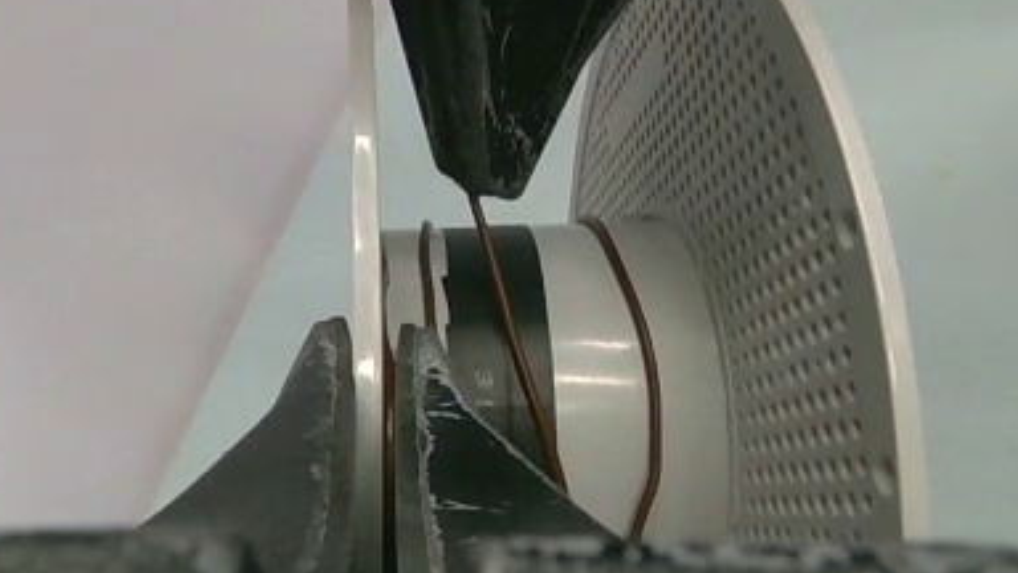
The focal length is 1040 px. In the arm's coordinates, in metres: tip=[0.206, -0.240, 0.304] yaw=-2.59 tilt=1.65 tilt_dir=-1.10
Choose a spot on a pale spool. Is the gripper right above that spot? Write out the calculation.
Pale spool: at (735, 271)
Where the gripper would land: (634, 508)
Offset right in the picture ≈ 0.033 m
Offset up in the picture ≈ 0.029 m
Picture right, in the arm's axes = (cos(yaw), sin(yaw)) = (cos(-2.59), sin(-2.59)) = (-0.852, -0.524)
Picture up, in the arm's axes = (-sin(yaw), cos(yaw)) = (0.524, -0.852)
Move = offset right * picture right + offset up * picture up = 0.033 * (-0.852, -0.524) + 0.029 * (0.524, -0.852) = (-0.013, -0.042) m
New position = tip + move = (0.206, -0.240) + (-0.013, -0.042) = (0.193, -0.282) m
Length of the move = sqrt((-0.013)^2 + (-0.042)^2) = 0.044 m
Lined up (within 0.02 m)? 0.044 >= 0.02, so no
